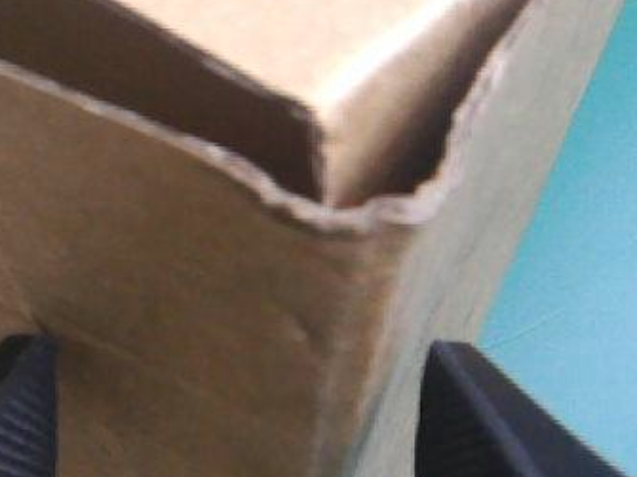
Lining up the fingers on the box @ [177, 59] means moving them one centimetre to the left and five centimetres up.
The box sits ten centimetres from the camera.
